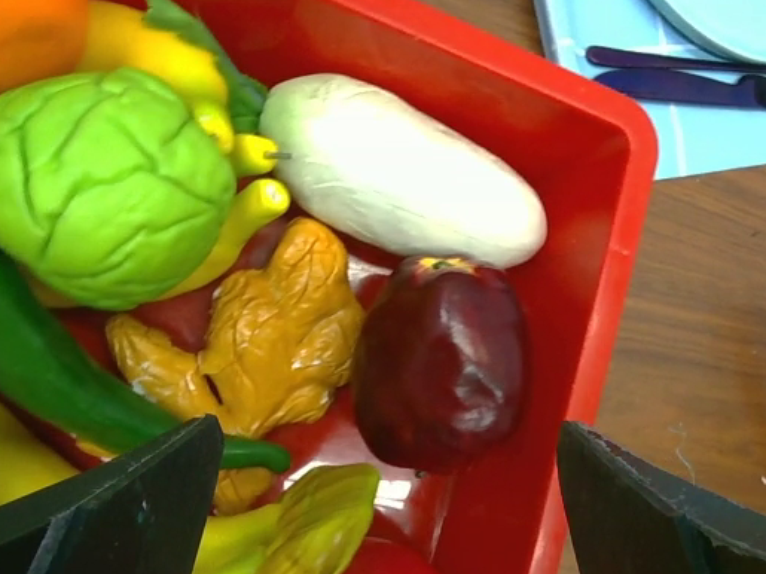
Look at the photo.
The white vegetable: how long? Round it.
12 centimeters.
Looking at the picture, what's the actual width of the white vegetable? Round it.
5 centimeters.
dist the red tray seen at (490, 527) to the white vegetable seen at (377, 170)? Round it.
15 centimeters.
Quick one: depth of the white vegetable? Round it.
22 centimeters.
